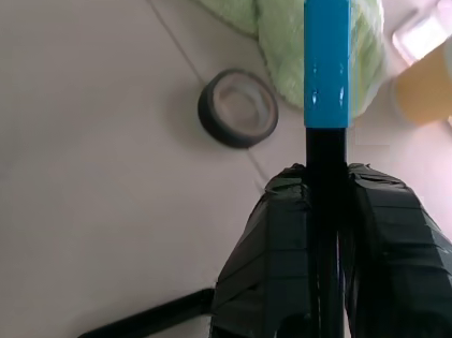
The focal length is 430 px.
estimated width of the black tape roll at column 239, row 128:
5 centimeters
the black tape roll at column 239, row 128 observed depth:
27 centimeters
